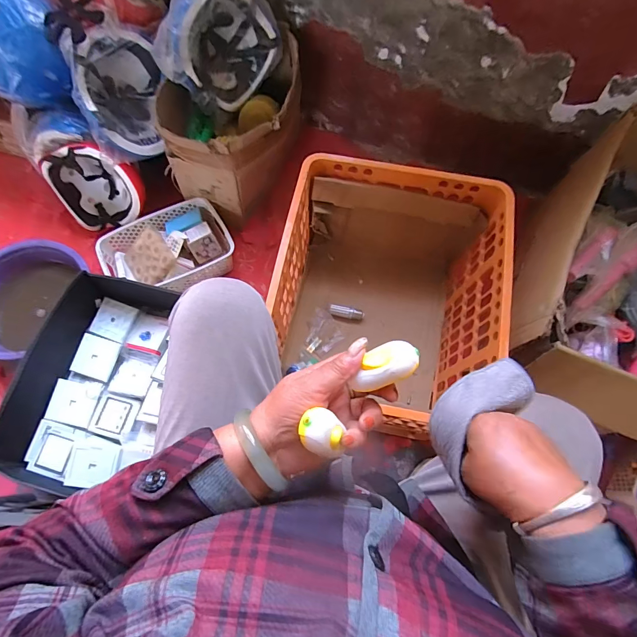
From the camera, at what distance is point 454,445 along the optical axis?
30.7 cm

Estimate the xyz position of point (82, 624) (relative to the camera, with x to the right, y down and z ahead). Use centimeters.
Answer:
(-13.6, 17.6, 18.4)

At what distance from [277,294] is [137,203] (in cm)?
54.3

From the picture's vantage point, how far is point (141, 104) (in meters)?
0.904

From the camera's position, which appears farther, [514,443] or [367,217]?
[367,217]

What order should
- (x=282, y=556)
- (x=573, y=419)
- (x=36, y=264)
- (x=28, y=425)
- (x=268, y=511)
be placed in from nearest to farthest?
(x=282, y=556) → (x=268, y=511) → (x=573, y=419) → (x=28, y=425) → (x=36, y=264)

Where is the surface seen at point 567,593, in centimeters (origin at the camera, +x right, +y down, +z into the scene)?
(16.0, 17.8, 22.4)

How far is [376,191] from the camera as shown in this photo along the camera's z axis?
2.517 ft

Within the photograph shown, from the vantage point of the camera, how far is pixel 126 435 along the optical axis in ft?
2.278

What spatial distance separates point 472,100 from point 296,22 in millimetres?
432

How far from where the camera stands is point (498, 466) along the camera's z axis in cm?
26.7

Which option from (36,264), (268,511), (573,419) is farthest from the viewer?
(36,264)

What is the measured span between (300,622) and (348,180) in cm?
72.7

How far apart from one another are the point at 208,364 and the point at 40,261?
0.727 m

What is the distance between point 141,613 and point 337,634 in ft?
0.355

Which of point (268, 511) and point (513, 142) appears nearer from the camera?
point (268, 511)

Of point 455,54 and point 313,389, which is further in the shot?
point 455,54

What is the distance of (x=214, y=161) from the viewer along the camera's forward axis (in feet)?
2.619

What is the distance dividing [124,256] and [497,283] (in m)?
0.845

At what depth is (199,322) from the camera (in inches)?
15.92

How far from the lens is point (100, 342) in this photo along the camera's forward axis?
0.757 metres

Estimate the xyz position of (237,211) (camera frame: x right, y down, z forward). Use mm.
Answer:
(-207, -262, 922)

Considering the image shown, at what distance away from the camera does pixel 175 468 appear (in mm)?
256
